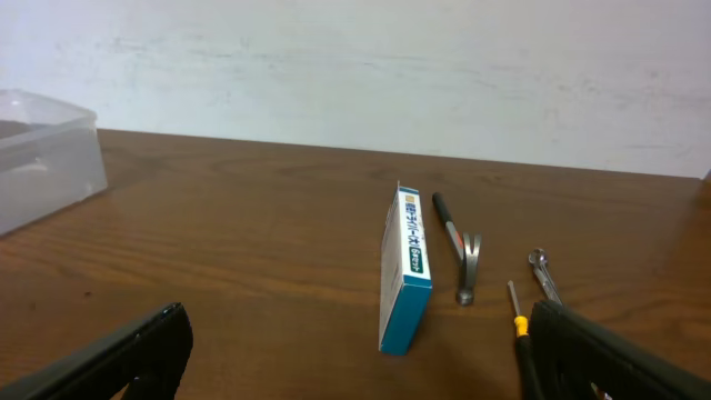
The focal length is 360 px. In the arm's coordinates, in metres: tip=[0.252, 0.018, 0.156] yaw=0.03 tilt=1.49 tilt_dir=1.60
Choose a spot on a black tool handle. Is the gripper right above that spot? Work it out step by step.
Black tool handle: pixel (438, 200)
Where the gripper would land: below the picture
Offset right in the picture ≈ 0.111 m
Offset up in the picture ≈ 0.330 m
Picture right, in the arm's axes = (cos(yaw), sin(yaw)) = (cos(0.03), sin(0.03)) = (1.000, 0.030)
Picture up, in the arm's axes = (-sin(yaw), cos(yaw)) = (-0.030, 1.000)
Move = offset right × picture right + offset up × picture up = 0.111 × (1.000, 0.030) + 0.330 × (-0.030, 1.000) = (0.101, 0.333) m
Goal = tip + move = (0.252, 0.018) + (0.101, 0.333) = (0.353, 0.351) m
Distance to move = √(0.101² + 0.333²) = 0.348 m
Lined up (within 0.02 m)? 0.348 ≥ 0.02, so no
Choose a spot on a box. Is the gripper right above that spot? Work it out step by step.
Box: pixel (52, 173)
Where the gripper would land: below the picture
Offset right in the picture ≈ -0.324 m
Offset up in the picture ≈ 0.284 m
Picture right, in the arm's axes = (cos(yaw), sin(yaw)) = (cos(0.03), sin(0.03)) = (1.000, 0.030)
Picture up, in the arm's axes = (-sin(yaw), cos(yaw)) = (-0.030, 1.000)
Move = offset right × picture right + offset up × picture up = -0.324 × (1.000, 0.030) + 0.284 × (-0.030, 1.000) = (-0.333, 0.274) m
Goal = tip + move = (0.252, 0.018) + (-0.333, 0.274) = (-0.081, 0.292) m
Distance to move = √((-0.333)² + 0.274²) = 0.431 m
Lined up (within 0.02 m)? 0.431 ≥ 0.02, so no
